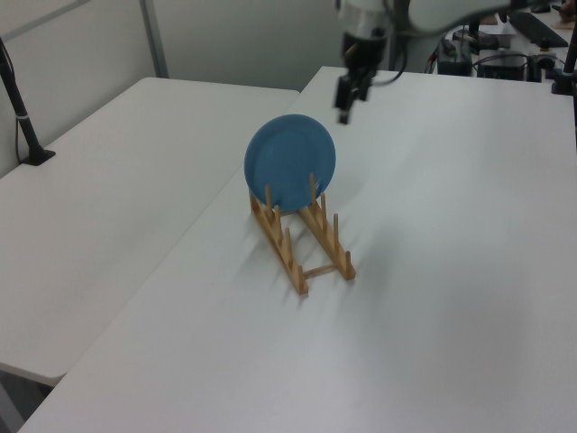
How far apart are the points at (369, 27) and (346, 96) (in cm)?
12.2
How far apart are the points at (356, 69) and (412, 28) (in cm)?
17.0
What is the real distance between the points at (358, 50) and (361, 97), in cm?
16.2
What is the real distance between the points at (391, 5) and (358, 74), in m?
0.129
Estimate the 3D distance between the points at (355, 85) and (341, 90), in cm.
3.8
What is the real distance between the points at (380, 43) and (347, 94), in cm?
9.8
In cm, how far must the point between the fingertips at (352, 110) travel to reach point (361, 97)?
4.4
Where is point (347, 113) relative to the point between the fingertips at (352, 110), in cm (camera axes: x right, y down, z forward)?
-1.4, 1.5, -5.3
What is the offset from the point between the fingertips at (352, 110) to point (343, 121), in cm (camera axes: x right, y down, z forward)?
-2.2, 2.9, -4.5
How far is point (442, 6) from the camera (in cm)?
75.4
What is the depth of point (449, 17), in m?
0.765
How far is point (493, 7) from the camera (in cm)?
75.8
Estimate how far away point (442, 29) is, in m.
0.782
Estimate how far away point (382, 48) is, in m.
0.934
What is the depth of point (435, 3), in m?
0.752
